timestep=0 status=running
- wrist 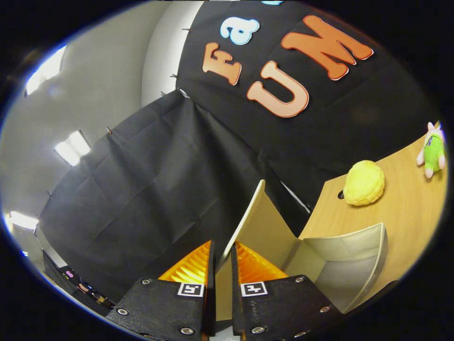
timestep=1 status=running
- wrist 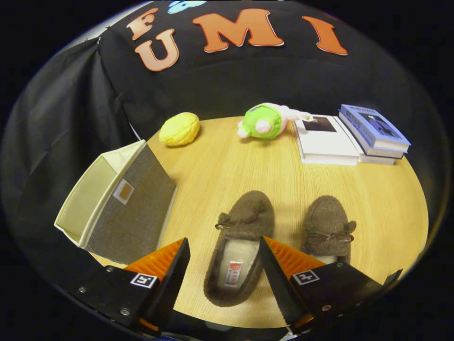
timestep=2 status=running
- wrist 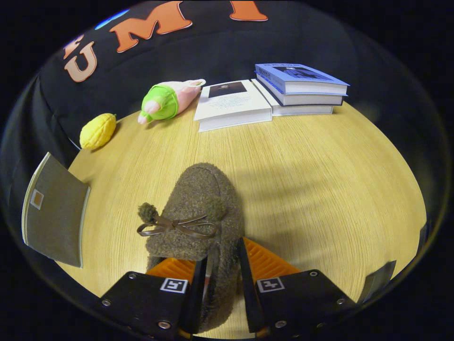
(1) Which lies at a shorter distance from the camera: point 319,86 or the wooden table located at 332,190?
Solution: The wooden table located at 332,190
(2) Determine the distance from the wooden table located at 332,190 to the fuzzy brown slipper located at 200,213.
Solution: Around 17.2 cm
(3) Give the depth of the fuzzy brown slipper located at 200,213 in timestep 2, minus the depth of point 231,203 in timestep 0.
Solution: -78.0 cm
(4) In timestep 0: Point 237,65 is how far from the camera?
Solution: Around 70.0 cm
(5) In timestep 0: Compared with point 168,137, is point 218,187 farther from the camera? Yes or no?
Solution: No
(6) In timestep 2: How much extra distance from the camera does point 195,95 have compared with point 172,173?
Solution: Around 14.6 cm
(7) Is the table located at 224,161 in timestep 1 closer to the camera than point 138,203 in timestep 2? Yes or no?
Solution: No
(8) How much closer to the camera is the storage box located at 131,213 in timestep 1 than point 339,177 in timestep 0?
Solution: 40.5 cm
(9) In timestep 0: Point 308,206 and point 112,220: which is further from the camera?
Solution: Point 308,206
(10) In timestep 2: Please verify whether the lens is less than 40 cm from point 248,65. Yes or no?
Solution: No
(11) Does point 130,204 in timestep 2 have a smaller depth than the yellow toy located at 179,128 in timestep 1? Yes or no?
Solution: Yes
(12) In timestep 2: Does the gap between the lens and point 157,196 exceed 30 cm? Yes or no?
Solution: No
